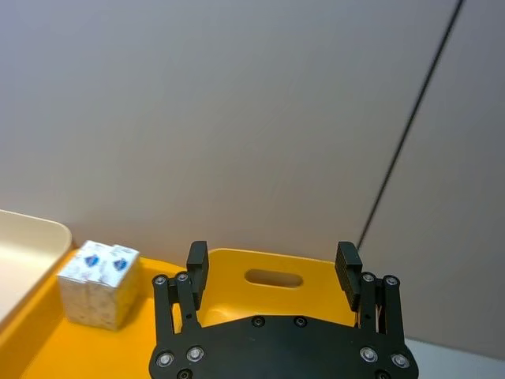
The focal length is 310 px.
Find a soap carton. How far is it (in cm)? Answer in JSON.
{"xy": [113, 284], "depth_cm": 35.8}
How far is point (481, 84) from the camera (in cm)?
25.9
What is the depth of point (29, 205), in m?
0.450
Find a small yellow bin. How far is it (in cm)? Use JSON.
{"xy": [43, 345], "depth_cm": 38.5}
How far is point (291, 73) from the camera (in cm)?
28.3
